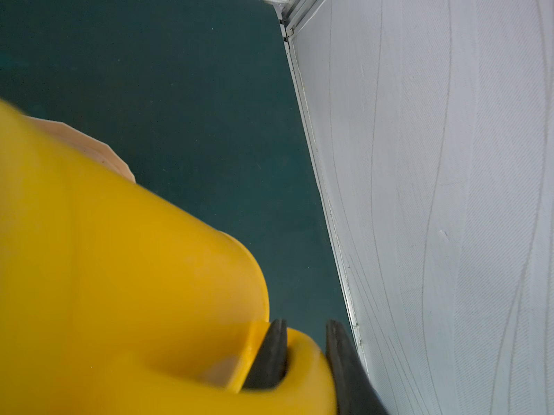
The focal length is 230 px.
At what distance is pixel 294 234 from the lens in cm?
35.1

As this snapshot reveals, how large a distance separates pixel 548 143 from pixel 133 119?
410mm

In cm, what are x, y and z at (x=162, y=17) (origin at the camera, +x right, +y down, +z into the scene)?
(-13.4, -21.1, 28.9)

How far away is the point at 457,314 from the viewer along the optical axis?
0.287 metres

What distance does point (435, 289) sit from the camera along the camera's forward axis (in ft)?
1.009

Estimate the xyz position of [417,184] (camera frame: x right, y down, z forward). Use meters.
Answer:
(0.193, -0.029, 0.299)

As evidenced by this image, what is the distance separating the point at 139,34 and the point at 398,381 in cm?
60.8

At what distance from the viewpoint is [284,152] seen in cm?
35.8

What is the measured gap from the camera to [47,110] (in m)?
0.230

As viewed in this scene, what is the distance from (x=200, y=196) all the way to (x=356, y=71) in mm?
287

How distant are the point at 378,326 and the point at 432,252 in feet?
0.605

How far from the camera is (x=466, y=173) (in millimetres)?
248

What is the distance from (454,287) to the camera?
0.284 m

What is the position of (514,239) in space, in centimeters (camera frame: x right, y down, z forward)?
(25.3, 3.2, 22.2)

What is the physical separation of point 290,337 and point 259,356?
0.016m

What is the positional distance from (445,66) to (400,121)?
7.4cm

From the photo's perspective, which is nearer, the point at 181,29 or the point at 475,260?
the point at 475,260

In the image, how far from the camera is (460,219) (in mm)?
262

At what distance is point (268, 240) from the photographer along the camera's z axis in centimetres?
32.6

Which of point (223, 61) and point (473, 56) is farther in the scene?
point (223, 61)

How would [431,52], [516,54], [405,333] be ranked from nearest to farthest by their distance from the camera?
[516,54]
[431,52]
[405,333]

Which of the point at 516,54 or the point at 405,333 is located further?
the point at 405,333

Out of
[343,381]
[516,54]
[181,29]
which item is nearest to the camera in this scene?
[343,381]
